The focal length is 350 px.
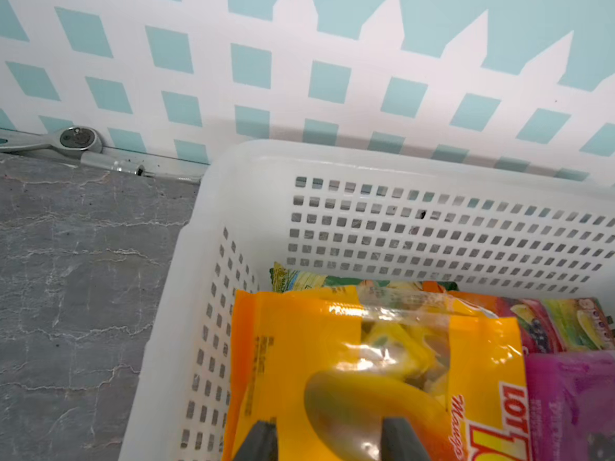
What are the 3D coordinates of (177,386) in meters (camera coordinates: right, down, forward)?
(-0.053, 0.060, 0.145)

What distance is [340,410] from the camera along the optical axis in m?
0.163

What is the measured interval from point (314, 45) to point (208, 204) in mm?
146

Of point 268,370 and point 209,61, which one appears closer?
point 268,370

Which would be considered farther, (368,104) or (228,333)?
(368,104)

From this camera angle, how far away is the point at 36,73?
0.984ft

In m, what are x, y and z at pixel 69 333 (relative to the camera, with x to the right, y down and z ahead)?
(-0.162, 0.067, 0.246)

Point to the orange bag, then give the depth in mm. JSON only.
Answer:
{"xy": [289, 353], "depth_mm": 172}

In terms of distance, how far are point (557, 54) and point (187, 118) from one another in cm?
29.3

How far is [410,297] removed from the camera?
0.193m

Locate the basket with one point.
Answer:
(360, 157)

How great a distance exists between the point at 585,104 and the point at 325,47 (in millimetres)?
208

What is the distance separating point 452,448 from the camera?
0.163m

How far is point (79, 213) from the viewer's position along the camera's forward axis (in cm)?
29.3

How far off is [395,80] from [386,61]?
1.7 centimetres

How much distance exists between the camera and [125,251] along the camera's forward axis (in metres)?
0.280

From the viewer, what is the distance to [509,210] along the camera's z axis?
0.231m

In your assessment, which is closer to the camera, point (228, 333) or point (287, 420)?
point (287, 420)

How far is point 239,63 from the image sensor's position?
0.901 ft
